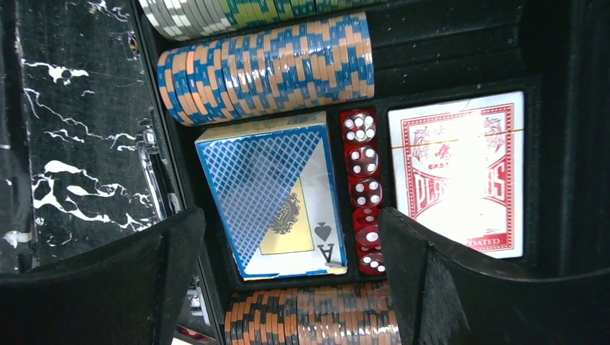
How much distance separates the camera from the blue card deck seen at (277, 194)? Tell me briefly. 16.7 centimeters.
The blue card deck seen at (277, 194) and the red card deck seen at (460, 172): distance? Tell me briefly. Straight line: 9.7 centimeters.
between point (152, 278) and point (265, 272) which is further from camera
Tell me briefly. Point (265, 272) is farther.
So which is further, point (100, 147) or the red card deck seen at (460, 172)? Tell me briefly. Point (100, 147), I'd say.
